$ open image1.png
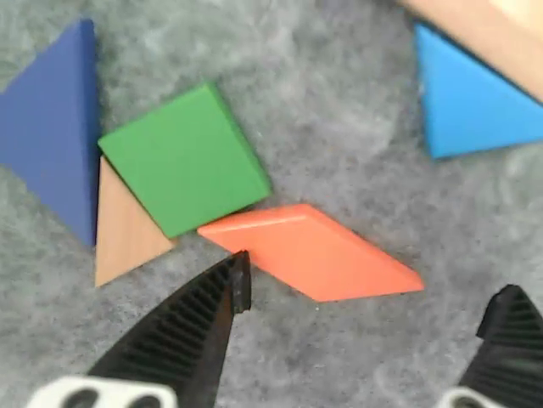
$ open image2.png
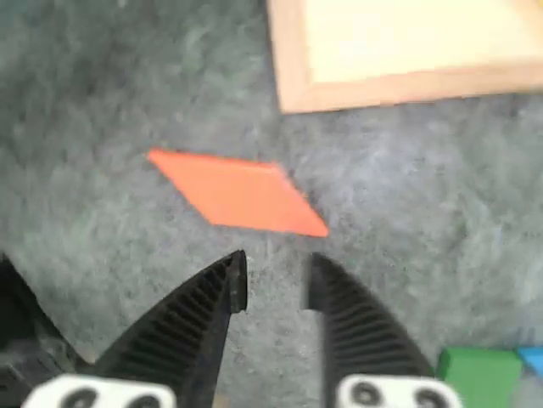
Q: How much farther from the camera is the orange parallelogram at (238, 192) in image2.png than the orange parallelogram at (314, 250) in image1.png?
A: 0.028 m
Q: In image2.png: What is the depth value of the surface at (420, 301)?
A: 0.179 m
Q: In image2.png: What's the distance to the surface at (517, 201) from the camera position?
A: 0.162 m
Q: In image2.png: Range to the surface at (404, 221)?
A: 0.164 m
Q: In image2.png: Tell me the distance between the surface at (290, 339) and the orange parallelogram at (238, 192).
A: 0.080 m
